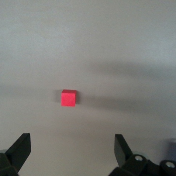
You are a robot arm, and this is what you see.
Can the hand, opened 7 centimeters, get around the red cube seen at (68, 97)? Yes.
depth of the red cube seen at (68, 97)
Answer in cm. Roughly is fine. 34 centimeters.
